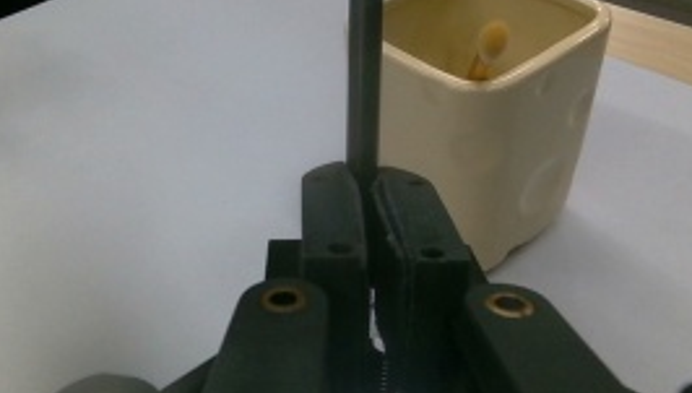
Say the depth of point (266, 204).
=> 31.6 centimeters
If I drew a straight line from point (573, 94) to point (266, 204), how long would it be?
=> 16.8 centimeters
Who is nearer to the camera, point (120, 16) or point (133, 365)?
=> Point (133, 365)
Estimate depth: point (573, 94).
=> 21.9 centimeters
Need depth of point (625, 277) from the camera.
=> 26.4 centimeters
